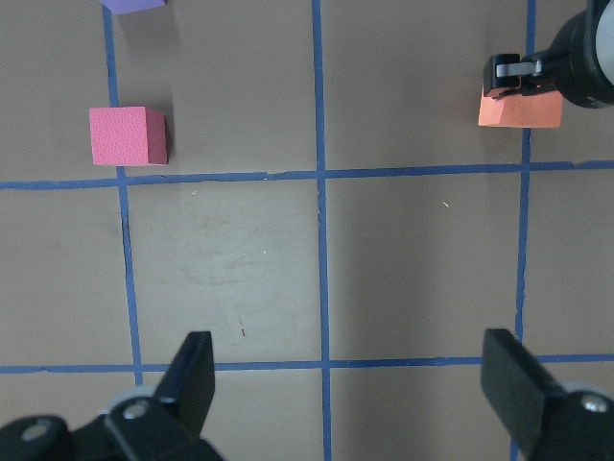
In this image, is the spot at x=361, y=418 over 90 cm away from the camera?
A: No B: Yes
A

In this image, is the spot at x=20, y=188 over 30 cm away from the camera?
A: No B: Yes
B

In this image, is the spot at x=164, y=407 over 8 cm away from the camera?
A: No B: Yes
B

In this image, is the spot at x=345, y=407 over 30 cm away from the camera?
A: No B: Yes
B

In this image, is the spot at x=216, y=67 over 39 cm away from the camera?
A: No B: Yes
B

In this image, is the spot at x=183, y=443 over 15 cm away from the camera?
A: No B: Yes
A

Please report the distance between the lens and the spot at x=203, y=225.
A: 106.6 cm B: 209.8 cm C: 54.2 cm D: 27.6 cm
C

